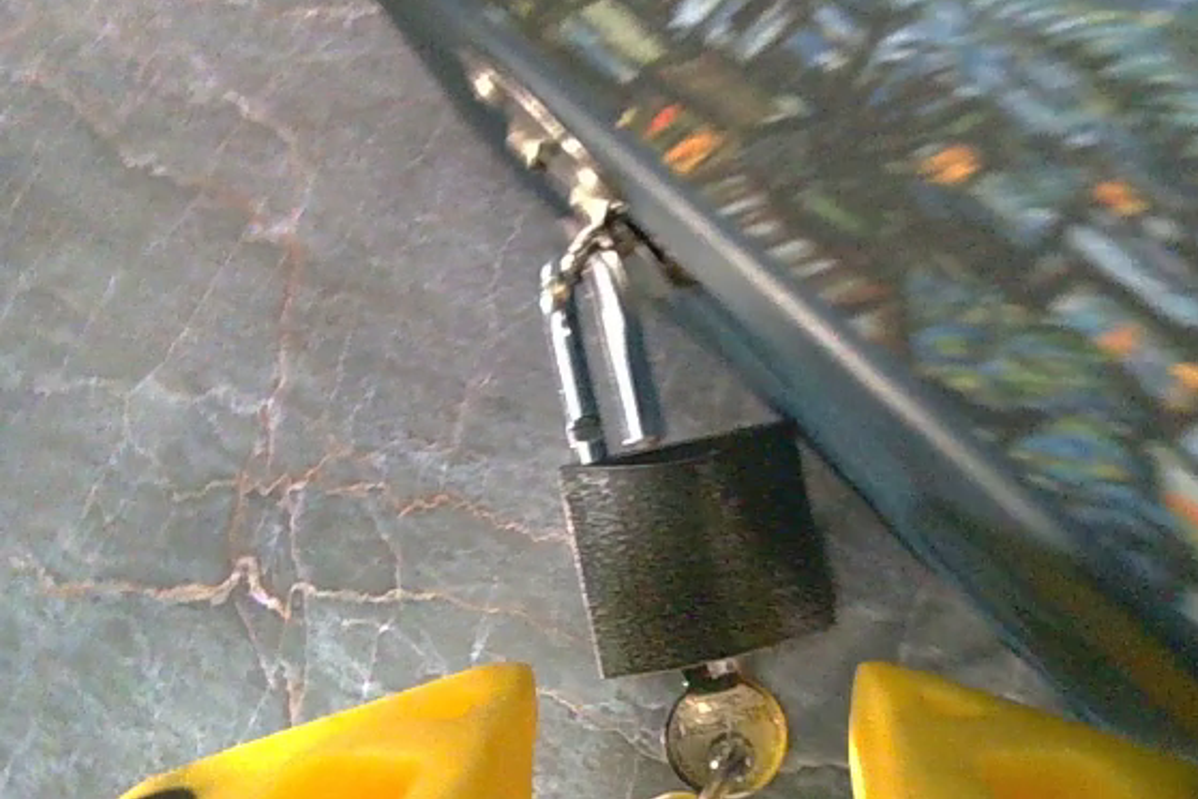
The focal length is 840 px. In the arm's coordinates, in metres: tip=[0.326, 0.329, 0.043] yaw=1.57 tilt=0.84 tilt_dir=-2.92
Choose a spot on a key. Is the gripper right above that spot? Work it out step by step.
Key: pixel (725, 731)
Spot straight below the gripper: (738, 704)
Offset right in the picture ≈ -0.002 m
Offset up in the picture ≈ -0.003 m
Picture right, in the arm's axes = (cos(yaw), sin(yaw)) = (cos(1.57), sin(1.57)) = (0.001, 1.000)
Picture up, in the arm's axes = (-sin(yaw), cos(yaw)) = (-1.000, 0.001)
Move = offset right * picture right + offset up * picture up = -0.002 * (0.001, 1.000) + (-0.003) * (-1.000, 0.001) = (0.003, -0.002) m
Target = tip + move = (0.326, 0.329) + (0.003, -0.002) = (0.329, 0.327) m
Distance to move = sqrt(0.003^2 + (-0.002)^2) = 0.004 m
Lined up (within 0.02 m)? 0.004 < 0.02, so yes
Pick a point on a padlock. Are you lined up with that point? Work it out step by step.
Padlock: pixel (697, 547)
Spot straight below the gripper: (738, 704)
Offset right in the picture ≈ -0.001 m
Offset up in the picture ≈ 0.018 m
Picture right, in the arm's axes = (cos(yaw), sin(yaw)) = (cos(1.57), sin(1.57)) = (0.001, 1.000)
Picture up, in the arm's axes = (-sin(yaw), cos(yaw)) = (-1.000, 0.001)
Move = offset right * picture right + offset up * picture up = -0.001 * (0.001, 1.000) + 0.018 * (-1.000, 0.001) = (-0.018, -0.001) m
Target = tip + move = (0.326, 0.329) + (-0.018, -0.001) = (0.308, 0.328) m
Distance to move = sqrt((-0.018)^2 + (-0.001)^2) = 0.018 m
Lined up (within 0.02 m)? 0.018 < 0.02, so yes
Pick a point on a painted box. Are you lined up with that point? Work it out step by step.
Painted box: pixel (1029, 206)
Spot straight below the gripper: (738, 704)
Offset right in the picture ≈ 0.032 m
Offset up in the picture ≈ 0.028 m
Picture right, in the arm's axes = (cos(yaw), sin(yaw)) = (cos(1.57), sin(1.57)) = (0.001, 1.000)
Picture up, in the arm's axes = (-sin(yaw), cos(yaw)) = (-1.000, 0.001)
Move = offset right * picture right + offset up * picture up = 0.032 * (0.001, 1.000) + 0.028 * (-1.000, 0.001) = (-0.028, 0.032) m
Target = tip + move = (0.326, 0.329) + (-0.028, 0.032) = (0.298, 0.361) m
Distance to move = sqrt((-0.028)^2 + 0.032^2) = 0.043 m
Lined up (within 0.02 m)? 0.043 >= 0.02, so no
